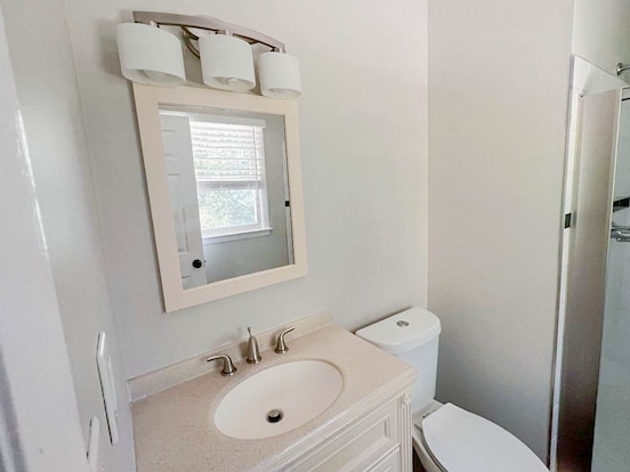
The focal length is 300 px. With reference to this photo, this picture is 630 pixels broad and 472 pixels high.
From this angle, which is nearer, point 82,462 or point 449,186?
point 82,462

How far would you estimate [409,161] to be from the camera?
1532 millimetres

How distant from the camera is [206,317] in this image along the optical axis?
1041 mm

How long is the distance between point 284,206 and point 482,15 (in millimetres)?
1222

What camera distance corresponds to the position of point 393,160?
57.6 inches

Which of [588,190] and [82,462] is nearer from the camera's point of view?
[82,462]

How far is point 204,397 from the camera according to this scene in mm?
930

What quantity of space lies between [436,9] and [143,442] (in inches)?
81.2

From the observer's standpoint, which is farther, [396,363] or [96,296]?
[396,363]

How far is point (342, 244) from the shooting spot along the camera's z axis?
1336 mm

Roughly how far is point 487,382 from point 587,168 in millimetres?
1087

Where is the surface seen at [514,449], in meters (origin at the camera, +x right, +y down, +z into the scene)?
(0.75, 0.81, 1.12)

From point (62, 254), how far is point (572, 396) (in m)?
1.87

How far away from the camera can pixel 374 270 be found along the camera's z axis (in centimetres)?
147

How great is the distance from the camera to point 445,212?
1.57 m

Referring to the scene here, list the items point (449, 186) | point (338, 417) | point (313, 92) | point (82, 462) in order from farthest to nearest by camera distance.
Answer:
point (449, 186)
point (313, 92)
point (338, 417)
point (82, 462)

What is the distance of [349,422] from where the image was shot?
819 millimetres

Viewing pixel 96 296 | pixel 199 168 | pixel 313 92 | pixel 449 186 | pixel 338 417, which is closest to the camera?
pixel 96 296

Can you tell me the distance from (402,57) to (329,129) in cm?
59

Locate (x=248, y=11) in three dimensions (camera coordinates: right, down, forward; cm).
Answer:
(-23, -78, 101)

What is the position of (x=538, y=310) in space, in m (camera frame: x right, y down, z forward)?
(0.97, 0.32, 1.28)

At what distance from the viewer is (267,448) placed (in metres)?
0.71

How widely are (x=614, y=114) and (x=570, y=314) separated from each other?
0.82m
